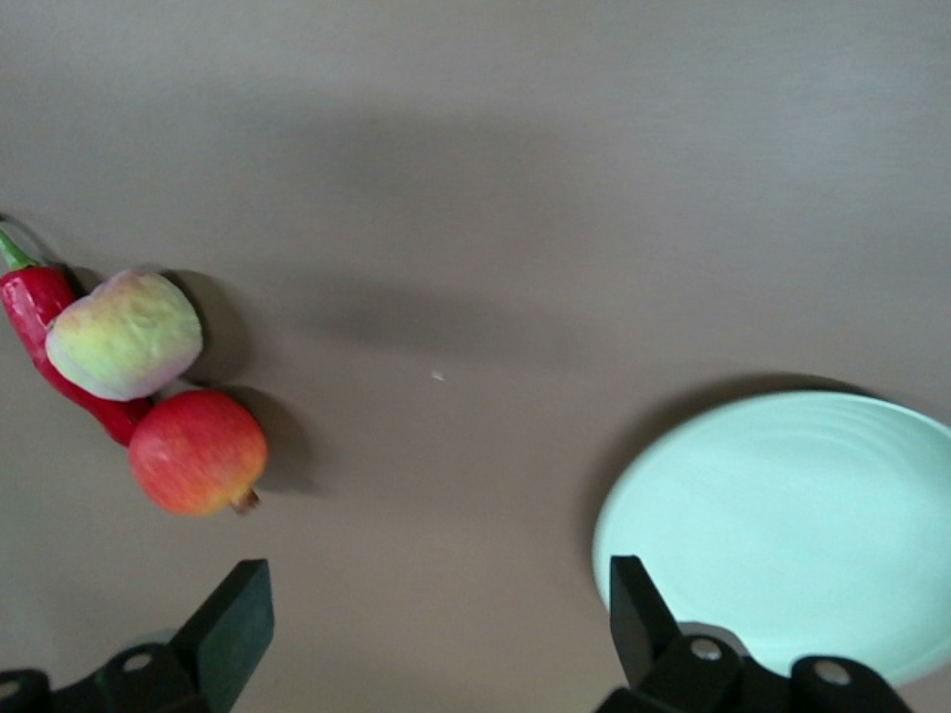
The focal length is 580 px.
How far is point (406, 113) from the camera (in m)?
0.304
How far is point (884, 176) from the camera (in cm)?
27.7
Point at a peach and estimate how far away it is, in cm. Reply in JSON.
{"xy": [125, 334], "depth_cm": 31.1}
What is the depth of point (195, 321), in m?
0.349
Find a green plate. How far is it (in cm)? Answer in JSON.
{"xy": [788, 534], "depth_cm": 35.0}
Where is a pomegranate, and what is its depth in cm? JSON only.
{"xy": [198, 450], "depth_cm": 34.1}
